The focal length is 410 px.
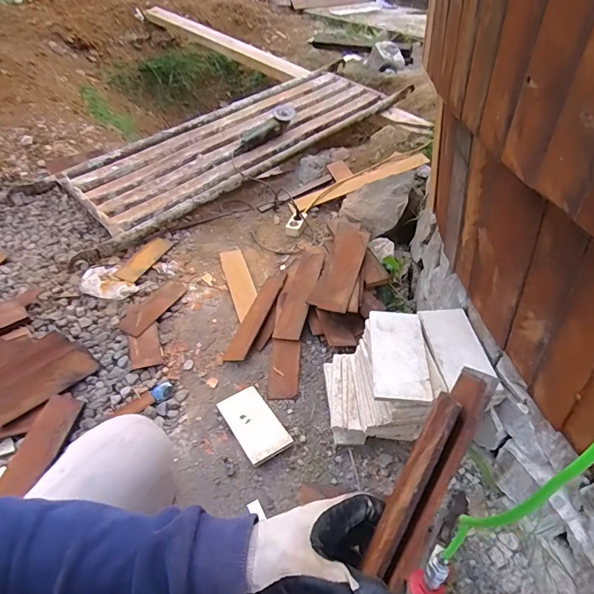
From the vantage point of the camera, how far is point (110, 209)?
1.545 m

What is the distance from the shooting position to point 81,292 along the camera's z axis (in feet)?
4.171

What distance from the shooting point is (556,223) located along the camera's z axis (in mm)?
528

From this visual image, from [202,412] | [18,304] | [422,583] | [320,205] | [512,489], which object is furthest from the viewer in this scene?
[320,205]

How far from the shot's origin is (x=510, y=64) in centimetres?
51.0

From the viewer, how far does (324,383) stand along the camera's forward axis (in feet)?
3.371

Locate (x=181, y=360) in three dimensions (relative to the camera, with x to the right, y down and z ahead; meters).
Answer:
(-0.316, 0.174, 1.119)

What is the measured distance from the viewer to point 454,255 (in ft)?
2.996

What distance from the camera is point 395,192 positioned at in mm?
1485

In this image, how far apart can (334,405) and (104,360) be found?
2.086 feet

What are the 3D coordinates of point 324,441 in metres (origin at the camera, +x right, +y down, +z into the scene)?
(0.063, 0.328, 0.926)

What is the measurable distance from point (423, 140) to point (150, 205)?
125.4 centimetres

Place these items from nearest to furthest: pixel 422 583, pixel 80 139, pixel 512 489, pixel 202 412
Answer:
pixel 422 583 → pixel 512 489 → pixel 202 412 → pixel 80 139

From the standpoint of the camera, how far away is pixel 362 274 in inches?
47.18

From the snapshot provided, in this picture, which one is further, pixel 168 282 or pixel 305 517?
pixel 168 282

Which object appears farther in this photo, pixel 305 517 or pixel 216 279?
pixel 216 279

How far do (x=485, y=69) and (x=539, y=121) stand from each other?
14.8cm

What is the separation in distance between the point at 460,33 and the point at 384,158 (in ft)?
4.041

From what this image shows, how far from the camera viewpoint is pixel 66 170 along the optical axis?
5.599 ft

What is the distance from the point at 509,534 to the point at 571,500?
0.592ft

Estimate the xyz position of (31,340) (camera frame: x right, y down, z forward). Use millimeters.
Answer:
(-710, 117, 1090)

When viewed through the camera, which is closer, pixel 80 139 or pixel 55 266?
pixel 55 266

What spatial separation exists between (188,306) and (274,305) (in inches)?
11.05
